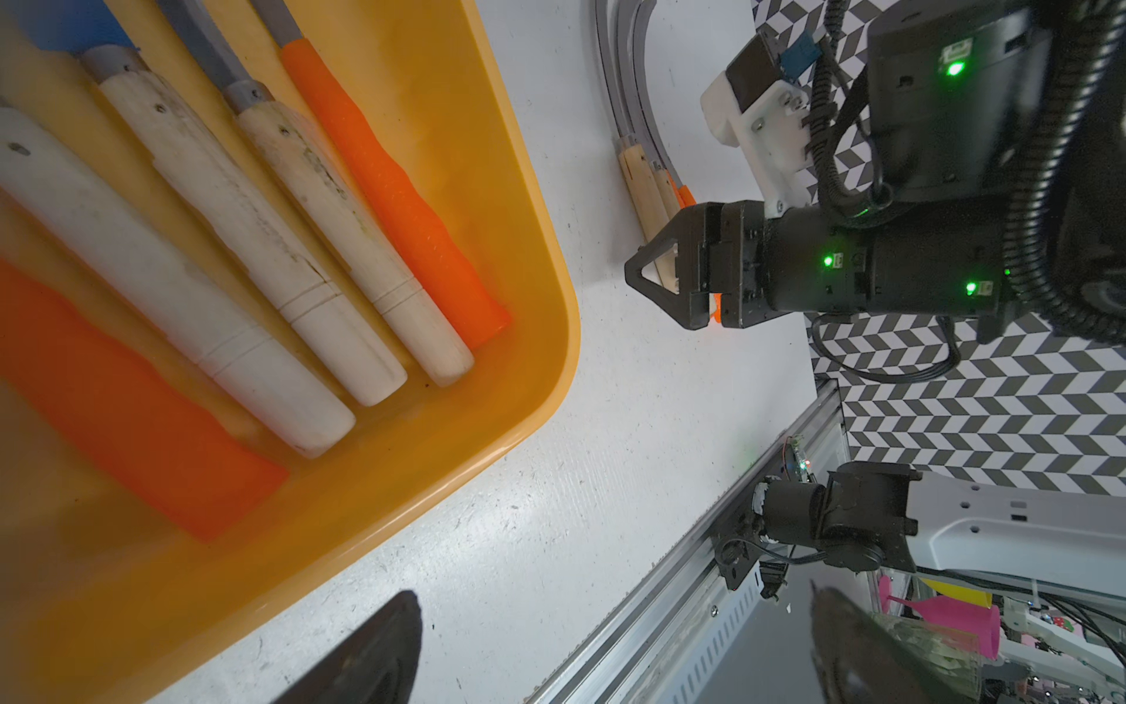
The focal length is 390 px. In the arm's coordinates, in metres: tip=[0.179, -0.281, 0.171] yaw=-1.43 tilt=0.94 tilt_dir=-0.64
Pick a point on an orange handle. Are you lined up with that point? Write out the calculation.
Orange handle: at (416, 233)
Where the gripper would land if lowered straight down: (385, 505)
Error right in the image ≈ -0.005 m, after correcting for the viewing angle (in raw pixels, the point is right of the landing spot)
Error up in the image ≈ 0.124 m
Image right, in the arm's axes = (cos(yaw), sin(yaw)) = (cos(-1.43), sin(-1.43)) = (0.140, -0.990)
Image up, in the arm's axes = (-sin(yaw), cos(yaw)) = (0.990, 0.140)
Move = error right · image right + error up · image up = -0.005 · (0.140, -0.990) + 0.124 · (0.990, 0.140) = (0.122, 0.022) m
New position = tip + move = (0.179, -0.281) + (0.122, 0.022) = (0.301, -0.259) m
Length of the move = √(0.122² + 0.022²) = 0.124 m
Lined up (within 0.02 m)? 0.124 ≥ 0.02, so no
